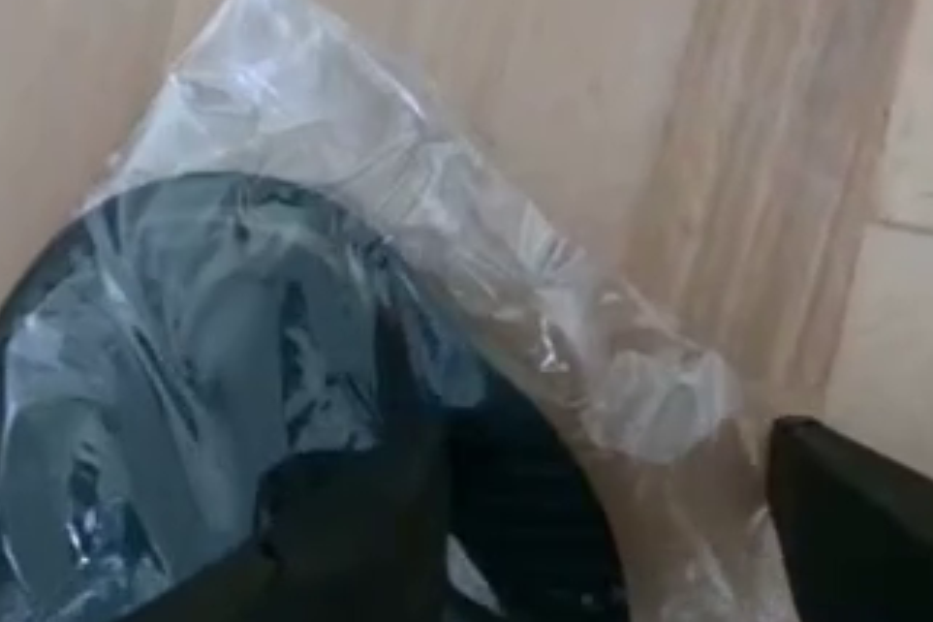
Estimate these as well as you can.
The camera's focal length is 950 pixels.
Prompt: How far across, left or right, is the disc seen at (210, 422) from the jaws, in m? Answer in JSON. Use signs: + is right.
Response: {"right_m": -0.048}

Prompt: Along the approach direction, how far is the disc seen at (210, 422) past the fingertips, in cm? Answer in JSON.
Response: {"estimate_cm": 0.8}

